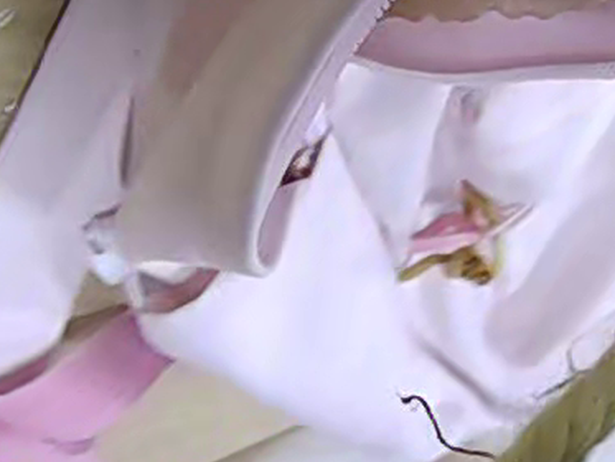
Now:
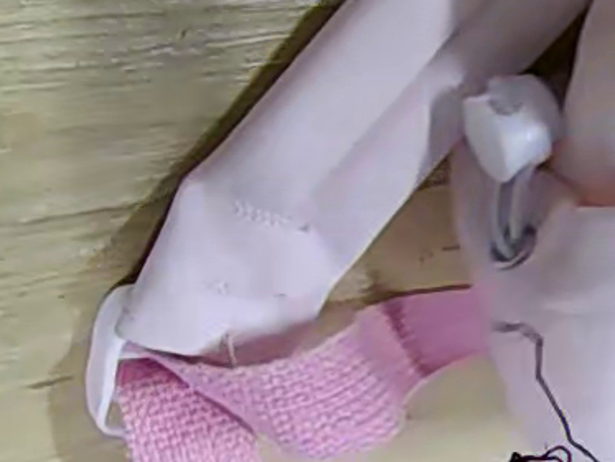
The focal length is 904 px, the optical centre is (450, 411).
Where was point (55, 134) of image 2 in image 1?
out of view
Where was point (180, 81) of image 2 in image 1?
out of view
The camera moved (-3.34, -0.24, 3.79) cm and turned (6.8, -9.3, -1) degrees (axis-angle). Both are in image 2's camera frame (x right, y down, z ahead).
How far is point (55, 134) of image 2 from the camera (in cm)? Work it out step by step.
Same point in image 1: out of view, so can't triangulate
Depth by eye ~ 13.9 cm
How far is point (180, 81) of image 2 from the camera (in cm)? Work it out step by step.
Same point in image 1: out of view, so can't triangulate
Depth by eye ~ 14.2 cm
